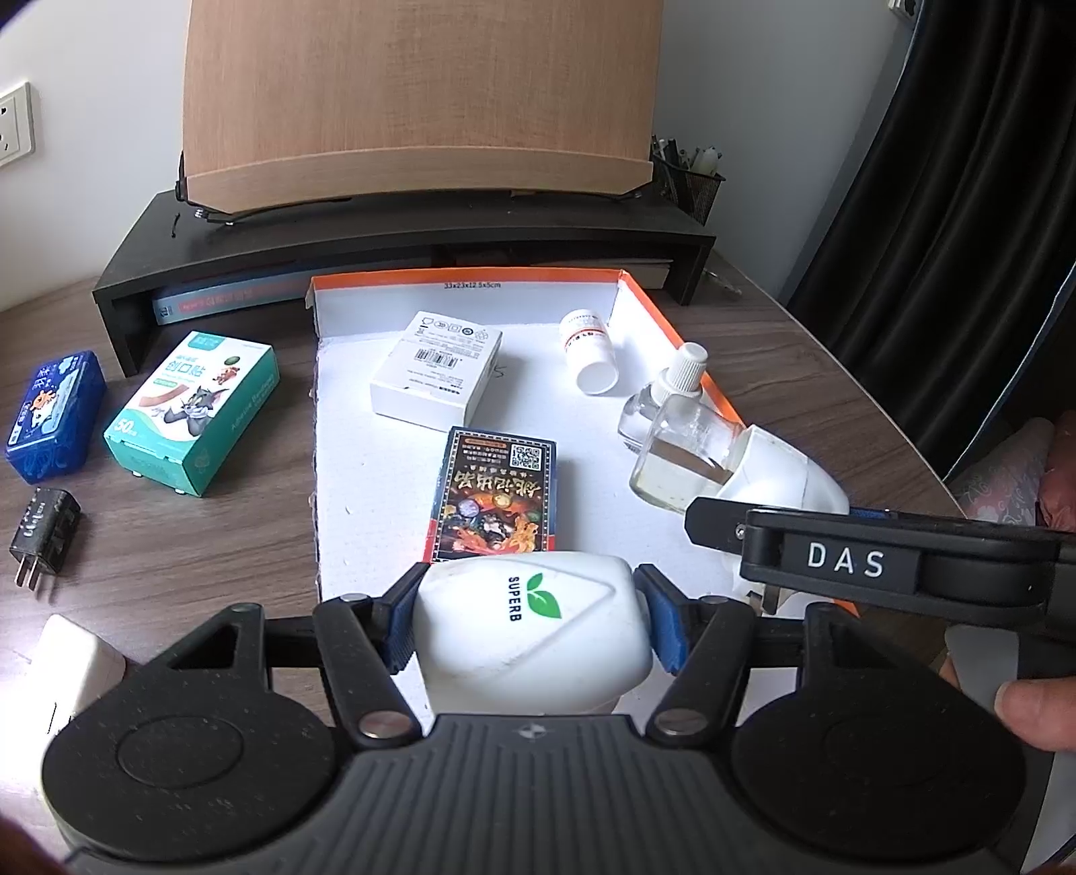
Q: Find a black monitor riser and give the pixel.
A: 404,235
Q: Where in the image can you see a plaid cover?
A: No plaid cover in view, so I can't say.
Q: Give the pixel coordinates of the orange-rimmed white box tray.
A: 471,274
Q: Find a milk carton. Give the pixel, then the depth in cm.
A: I can't spot any milk carton.
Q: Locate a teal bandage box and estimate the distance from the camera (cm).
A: 192,410, 22.6 cm
